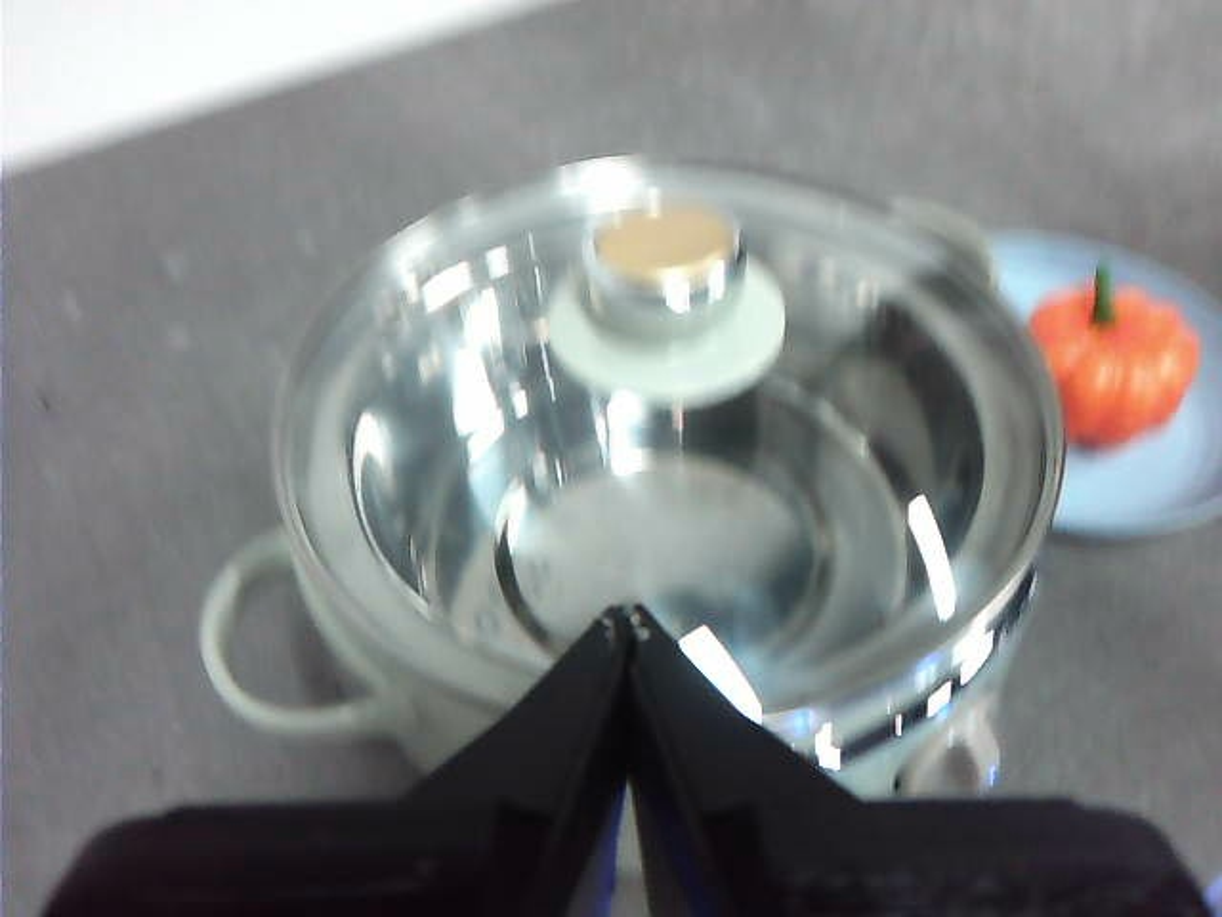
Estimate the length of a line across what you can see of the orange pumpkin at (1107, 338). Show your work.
Actual size ~ 7.2 cm
Endpoints: (1082, 288), (1152, 426)
Size in the image = sqrt((1152 - 1082)**2 + (426 - 288)**2) = 155 px
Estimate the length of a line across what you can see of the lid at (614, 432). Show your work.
Actual size ~ 23.5 cm
Endpoints: (280, 414), (1059, 457)
Size in the image = sqrt((1059 - 280)**2 + (457 - 414)**2) = 780 px
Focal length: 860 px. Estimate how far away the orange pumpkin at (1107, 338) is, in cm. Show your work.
Depth = focal length * actual size / size in the image = 860 * 7.2 / 155 = 39.9 cm
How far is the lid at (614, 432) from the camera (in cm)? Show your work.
Depth = focal length * actual size / size in the image = 860 * 23.5 / 780 = 25.9 cm
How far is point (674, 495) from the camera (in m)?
0.382
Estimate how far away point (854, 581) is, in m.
0.333
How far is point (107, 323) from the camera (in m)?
0.515
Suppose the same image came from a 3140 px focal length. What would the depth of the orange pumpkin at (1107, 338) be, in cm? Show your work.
Depth = focal length * actual size / size in the image = 3140 * 7.2 / 155 = 145.9 cm
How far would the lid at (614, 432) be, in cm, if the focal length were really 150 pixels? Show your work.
Depth = focal length * actual size / size in the image = 150 * 23.5 / 780 = 4.5 cm
